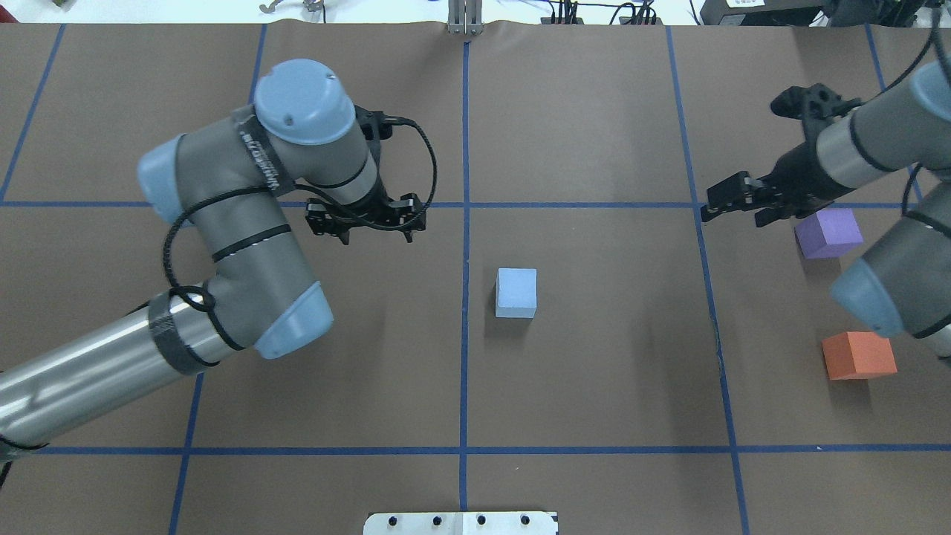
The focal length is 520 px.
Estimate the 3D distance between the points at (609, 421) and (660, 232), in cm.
33.1
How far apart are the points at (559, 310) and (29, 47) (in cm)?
112.0
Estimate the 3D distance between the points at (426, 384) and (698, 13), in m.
1.04
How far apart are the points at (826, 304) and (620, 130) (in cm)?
44.9
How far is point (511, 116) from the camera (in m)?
0.97
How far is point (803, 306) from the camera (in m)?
0.84
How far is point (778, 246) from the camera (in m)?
0.88
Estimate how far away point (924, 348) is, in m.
0.82
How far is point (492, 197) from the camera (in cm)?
90.4
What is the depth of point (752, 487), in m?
0.74
